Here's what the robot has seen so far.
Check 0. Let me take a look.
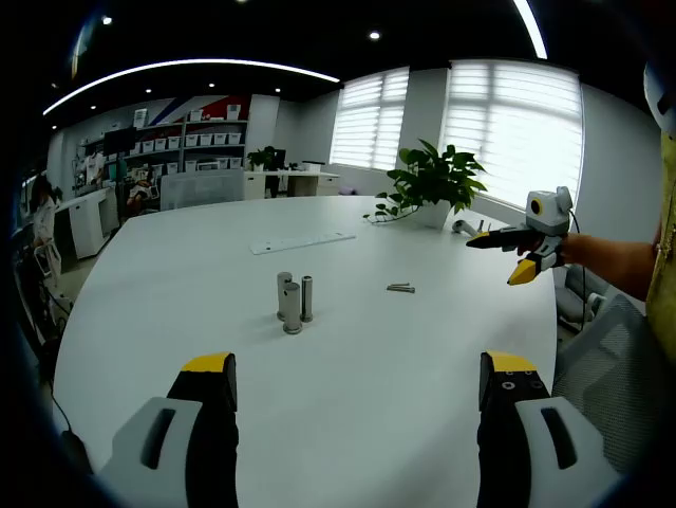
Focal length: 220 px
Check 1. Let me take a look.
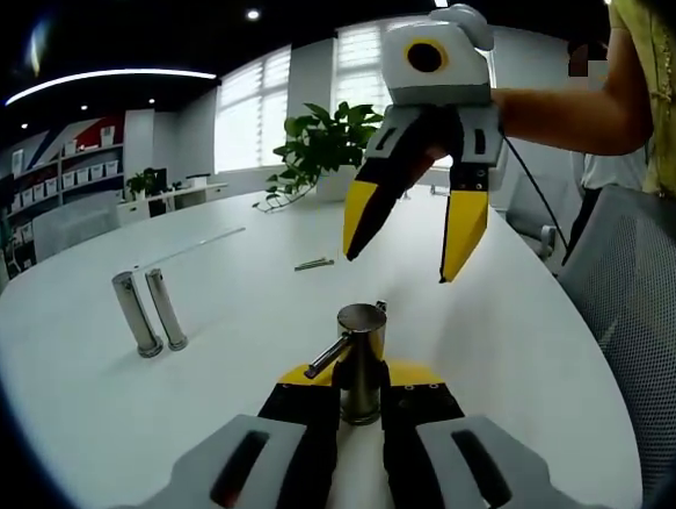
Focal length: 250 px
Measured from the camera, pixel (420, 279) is 0.3 m away.
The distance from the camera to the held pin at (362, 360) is 0.1 m.
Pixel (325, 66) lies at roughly 2.3 m from the camera.
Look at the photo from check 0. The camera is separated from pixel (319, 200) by 1.1 m.
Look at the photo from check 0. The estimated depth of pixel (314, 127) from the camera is 4.4 m.
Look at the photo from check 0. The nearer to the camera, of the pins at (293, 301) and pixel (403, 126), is the pins at (293, 301).
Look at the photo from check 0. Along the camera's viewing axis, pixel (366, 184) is 3.5 m out.
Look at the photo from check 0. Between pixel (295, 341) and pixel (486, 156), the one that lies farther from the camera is pixel (486, 156).
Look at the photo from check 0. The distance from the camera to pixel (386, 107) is 2.9 m.
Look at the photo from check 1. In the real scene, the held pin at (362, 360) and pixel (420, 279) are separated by 0.2 m, point to point.
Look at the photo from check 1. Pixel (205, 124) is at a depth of 3.6 m.
